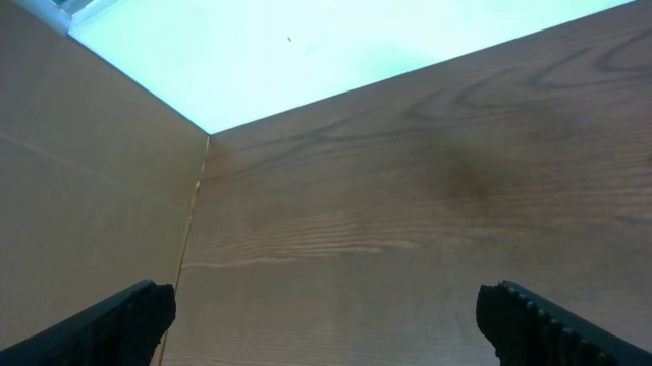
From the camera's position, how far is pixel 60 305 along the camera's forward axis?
1.668 ft

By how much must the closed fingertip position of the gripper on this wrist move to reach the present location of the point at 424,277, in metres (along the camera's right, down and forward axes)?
(0.142, 0.104, 0.390)

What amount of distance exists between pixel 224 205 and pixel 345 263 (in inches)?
12.99

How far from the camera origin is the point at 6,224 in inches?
18.39

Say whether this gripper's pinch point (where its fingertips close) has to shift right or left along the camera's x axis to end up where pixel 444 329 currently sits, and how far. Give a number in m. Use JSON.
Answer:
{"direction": "right", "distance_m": 0.159}

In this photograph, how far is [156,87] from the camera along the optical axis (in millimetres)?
716

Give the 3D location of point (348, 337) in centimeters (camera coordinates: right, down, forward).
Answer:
(3.1, 23.3, 49.9)

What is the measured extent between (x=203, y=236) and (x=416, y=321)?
485 mm

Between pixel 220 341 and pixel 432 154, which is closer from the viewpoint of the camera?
pixel 432 154

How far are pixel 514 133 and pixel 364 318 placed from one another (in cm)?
36.9

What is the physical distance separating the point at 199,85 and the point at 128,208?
29.0 centimetres

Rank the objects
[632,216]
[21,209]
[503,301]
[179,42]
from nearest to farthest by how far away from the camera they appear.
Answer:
[503,301], [632,216], [21,209], [179,42]

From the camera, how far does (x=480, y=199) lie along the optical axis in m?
0.495

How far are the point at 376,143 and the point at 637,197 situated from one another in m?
0.376

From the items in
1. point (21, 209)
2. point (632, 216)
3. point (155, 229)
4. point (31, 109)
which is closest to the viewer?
point (632, 216)

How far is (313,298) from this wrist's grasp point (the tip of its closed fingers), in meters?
0.482

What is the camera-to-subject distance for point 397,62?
2.096 ft

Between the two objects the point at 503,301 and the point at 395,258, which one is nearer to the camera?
the point at 503,301

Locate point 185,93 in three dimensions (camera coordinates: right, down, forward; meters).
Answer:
(-0.314, -0.200, 0.727)

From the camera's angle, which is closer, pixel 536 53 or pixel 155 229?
pixel 536 53

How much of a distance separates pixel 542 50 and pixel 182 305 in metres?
0.817

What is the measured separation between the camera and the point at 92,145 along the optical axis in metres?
0.594

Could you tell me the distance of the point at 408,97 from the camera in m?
0.634

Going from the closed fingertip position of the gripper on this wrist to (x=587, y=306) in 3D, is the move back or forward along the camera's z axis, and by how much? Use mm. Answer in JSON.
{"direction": "forward", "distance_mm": 294}

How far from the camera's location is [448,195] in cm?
51.9

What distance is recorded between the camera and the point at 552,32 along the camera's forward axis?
21.79 inches

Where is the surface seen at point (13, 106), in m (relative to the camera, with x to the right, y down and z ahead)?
(-0.479, -0.118, 0.499)
